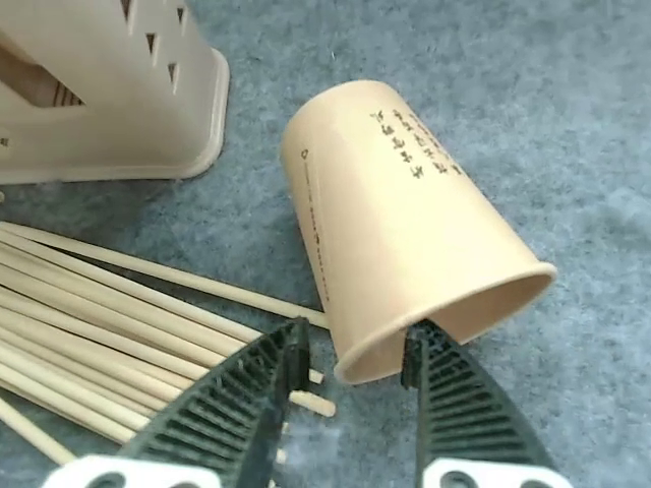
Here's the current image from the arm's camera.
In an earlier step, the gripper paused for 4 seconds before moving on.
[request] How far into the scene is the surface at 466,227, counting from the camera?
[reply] 0.125 m.
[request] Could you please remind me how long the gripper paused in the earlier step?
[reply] The gripper paused for 4 seconds.
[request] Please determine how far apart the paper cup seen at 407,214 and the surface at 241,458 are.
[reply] 0.075 m.
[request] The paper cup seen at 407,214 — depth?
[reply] 0.127 m.
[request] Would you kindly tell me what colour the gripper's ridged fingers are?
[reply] The gripper's ridged fingers are black.
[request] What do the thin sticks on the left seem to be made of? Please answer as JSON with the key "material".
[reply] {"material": "wood or bamboo"}
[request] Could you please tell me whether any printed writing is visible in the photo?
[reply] Yes, there is dark printed writing visible in the photo.
